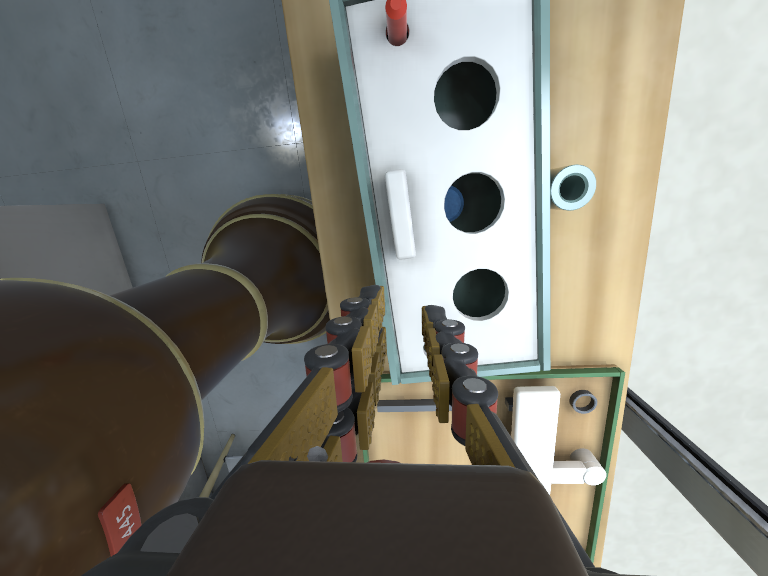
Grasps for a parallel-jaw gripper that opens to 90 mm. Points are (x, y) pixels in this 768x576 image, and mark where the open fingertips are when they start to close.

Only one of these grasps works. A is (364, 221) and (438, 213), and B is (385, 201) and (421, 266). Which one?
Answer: A

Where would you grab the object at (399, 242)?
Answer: [[376, 218], [426, 210]]

